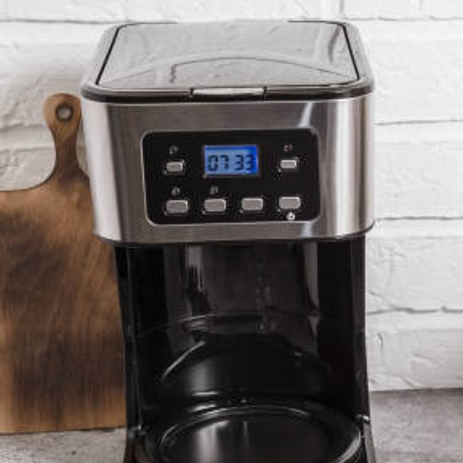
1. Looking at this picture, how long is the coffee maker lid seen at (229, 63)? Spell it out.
Eighteen centimetres
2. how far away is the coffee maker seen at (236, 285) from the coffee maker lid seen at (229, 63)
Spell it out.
Eighteen centimetres
